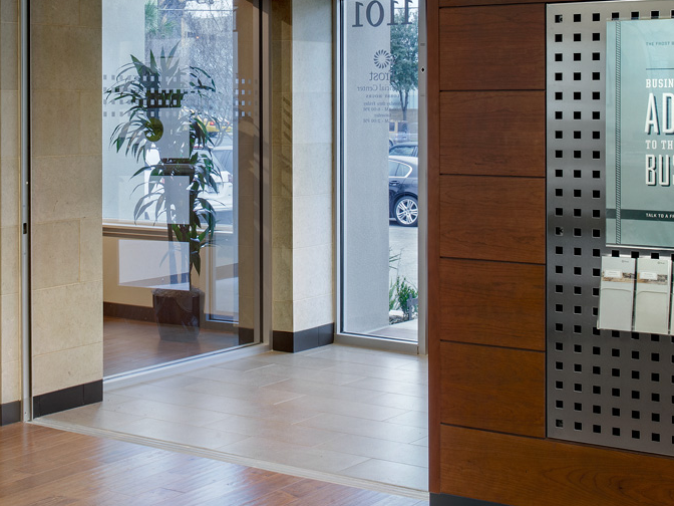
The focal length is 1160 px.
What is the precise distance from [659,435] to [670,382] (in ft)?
0.58

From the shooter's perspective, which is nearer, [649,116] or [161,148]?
[649,116]

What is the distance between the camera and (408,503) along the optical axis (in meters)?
4.57

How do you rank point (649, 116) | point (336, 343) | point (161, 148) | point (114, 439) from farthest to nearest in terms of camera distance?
1. point (336, 343)
2. point (161, 148)
3. point (114, 439)
4. point (649, 116)

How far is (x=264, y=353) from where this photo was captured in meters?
7.44

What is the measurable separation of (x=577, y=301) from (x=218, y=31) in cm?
364

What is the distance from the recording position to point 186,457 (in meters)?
5.13

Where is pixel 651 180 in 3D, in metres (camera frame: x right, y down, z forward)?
(1.01, -0.24, 3.87)

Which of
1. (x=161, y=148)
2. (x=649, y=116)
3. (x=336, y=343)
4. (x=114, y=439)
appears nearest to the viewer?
(x=649, y=116)

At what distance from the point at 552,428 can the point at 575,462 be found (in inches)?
5.1

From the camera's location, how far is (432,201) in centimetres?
418

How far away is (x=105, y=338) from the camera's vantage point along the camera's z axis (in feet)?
21.7

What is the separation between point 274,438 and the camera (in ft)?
17.9

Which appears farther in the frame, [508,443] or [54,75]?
[54,75]

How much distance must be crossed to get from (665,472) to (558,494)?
0.38 m

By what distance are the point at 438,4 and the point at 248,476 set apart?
210cm

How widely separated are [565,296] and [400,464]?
1.41 m

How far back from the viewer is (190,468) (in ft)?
16.3

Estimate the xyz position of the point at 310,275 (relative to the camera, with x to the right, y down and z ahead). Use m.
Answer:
(-0.18, 0.14, 7.57)

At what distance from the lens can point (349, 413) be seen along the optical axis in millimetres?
5937

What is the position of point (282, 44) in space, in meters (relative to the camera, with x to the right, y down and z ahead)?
(-0.35, -1.33, 7.36)

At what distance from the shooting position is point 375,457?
5.18 meters

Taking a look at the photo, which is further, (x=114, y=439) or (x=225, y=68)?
(x=225, y=68)
